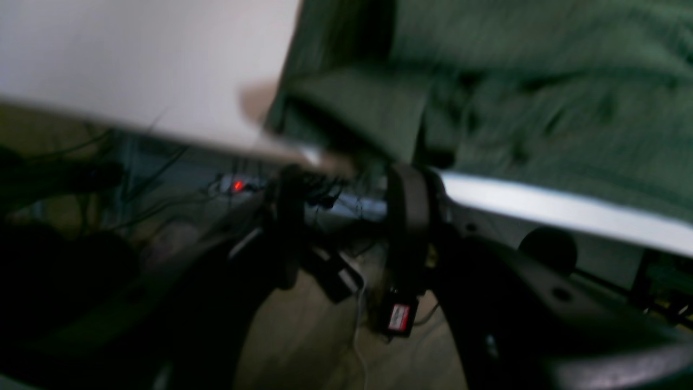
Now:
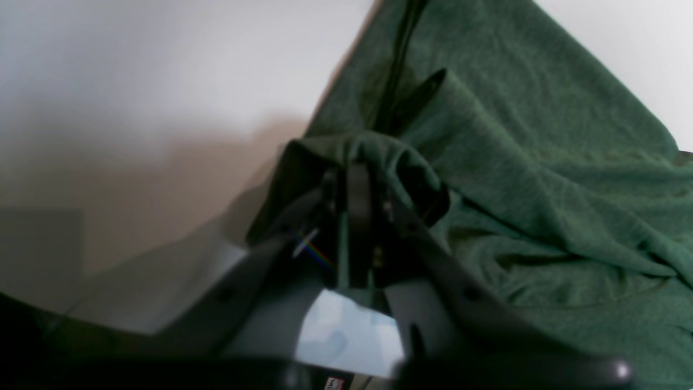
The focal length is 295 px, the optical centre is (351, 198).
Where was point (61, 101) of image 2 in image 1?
out of view
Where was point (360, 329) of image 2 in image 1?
hidden
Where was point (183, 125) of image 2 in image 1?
out of view
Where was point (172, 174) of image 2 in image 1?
out of view
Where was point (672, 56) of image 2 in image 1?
out of view
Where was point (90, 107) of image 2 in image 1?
out of view
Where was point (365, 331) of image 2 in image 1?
hidden
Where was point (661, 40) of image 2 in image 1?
out of view
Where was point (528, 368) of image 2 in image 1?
on the gripper
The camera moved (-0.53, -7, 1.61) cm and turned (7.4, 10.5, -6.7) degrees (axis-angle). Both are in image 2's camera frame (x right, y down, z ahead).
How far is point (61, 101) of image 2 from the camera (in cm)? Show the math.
Match in image 1: out of view, so can't triangulate
Estimated depth ≈ 10.0 cm
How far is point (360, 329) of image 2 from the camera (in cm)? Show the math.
Match in image 1: hidden, so can't triangulate
Estimated depth ≈ 13.9 cm
